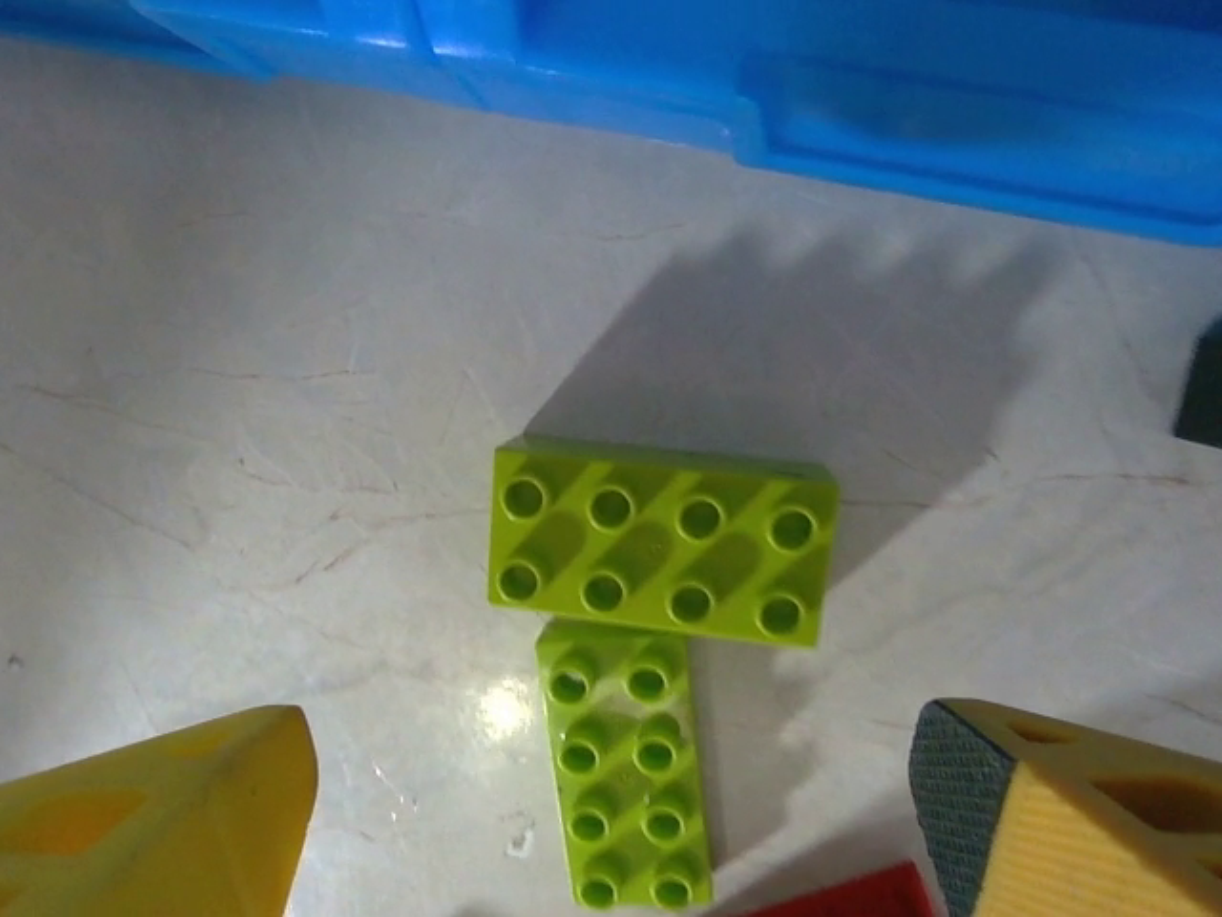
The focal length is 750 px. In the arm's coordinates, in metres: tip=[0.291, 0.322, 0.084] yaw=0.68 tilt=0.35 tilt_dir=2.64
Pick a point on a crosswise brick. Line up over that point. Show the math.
Crosswise brick: pixel (663, 541)
Spot straight below the gripper: (648, 613)
Offset right in the picture ≈ 0.004 m
Offset up in the picture ≈ 0.014 m
Picture right, in the arm's axes = (cos(yaw), sin(yaw)) = (cos(0.68), sin(0.68)) = (0.778, 0.629)
Picture up, in the arm's axes = (-sin(yaw), cos(yaw)) = (-0.629, 0.778)
Move = offset right * picture right + offset up * picture up = 0.004 * (0.778, 0.629) + 0.014 * (-0.629, 0.778) = (-0.006, 0.013) m
New position = tip + move = (0.291, 0.322) + (-0.006, 0.013) = (0.285, 0.335) m
Length of the move = sqrt((-0.006)^2 + 0.013^2) = 0.014 m
Lined up to begin with (within 0.02 m)? 0.014 < 0.02, so yes
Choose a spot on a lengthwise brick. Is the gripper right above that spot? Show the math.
Lengthwise brick: pixel (627, 788)
Spot straight below the gripper: (648, 613)
Offset right in the picture ≈ -0.005 m
Offset up in the picture ≈ -0.042 m
Picture right, in the arm's axes = (cos(yaw), sin(yaw)) = (cos(0.68), sin(0.68)) = (0.778, 0.629)
Picture up, in the arm's axes = (-sin(yaw), cos(yaw)) = (-0.629, 0.778)
Move = offset right * picture right + offset up * picture up = -0.005 * (0.778, 0.629) + (-0.042) * (-0.629, 0.778) = (0.023, -0.036) m
New position = tip + move = (0.291, 0.322) + (0.023, -0.036) = (0.314, 0.286) m
Length of the move = sqrt(0.023^2 + (-0.036)^2) = 0.043 m
Lined up (within 0.02 m)? 0.043 >= 0.02, so no
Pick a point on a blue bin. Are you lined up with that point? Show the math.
Blue bin: pixel (766, 75)
Spot straight below the gripper: (648, 613)
Offset right in the picture ≈ 0.018 m
Offset up in the picture ≈ 0.082 m
Picture right, in the arm's axes = (cos(yaw), sin(yaw)) = (cos(0.68), sin(0.68)) = (0.778, 0.629)
Picture up, in the arm's axes = (-sin(yaw), cos(yaw)) = (-0.629, 0.778)
Move = offset right * picture right + offset up * picture up = 0.018 * (0.778, 0.629) + 0.082 * (-0.629, 0.778) = (-0.038, 0.075) m
New position = tip + move = (0.291, 0.322) + (-0.038, 0.075) = (0.253, 0.397) m
Length of the move = sqrt((-0.038)^2 + 0.075^2) = 0.084 m
Lined up (within 0.02 m)? 0.084 >= 0.02, so no
